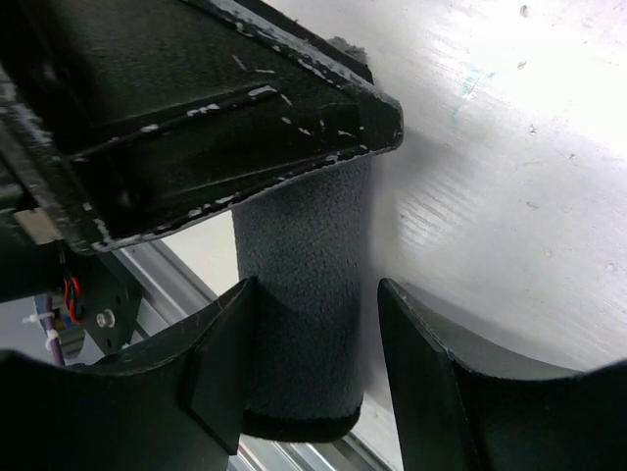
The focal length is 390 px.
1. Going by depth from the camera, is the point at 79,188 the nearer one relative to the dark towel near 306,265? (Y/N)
Y
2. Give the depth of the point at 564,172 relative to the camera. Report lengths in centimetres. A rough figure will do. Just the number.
12
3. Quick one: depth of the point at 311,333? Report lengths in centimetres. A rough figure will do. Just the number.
14
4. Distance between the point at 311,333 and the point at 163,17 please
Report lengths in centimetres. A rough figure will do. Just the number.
10
